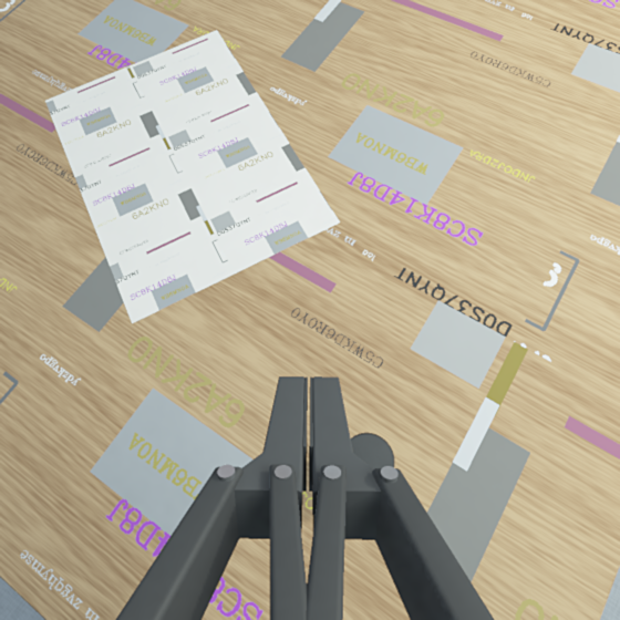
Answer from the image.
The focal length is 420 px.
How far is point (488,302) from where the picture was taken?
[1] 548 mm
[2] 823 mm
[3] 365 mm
3
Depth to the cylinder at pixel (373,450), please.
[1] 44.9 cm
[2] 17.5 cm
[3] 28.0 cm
3
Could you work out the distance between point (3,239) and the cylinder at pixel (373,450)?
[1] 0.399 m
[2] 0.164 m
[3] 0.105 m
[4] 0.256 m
1
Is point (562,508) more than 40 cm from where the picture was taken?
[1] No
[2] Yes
1
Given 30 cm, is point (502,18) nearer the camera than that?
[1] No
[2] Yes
1
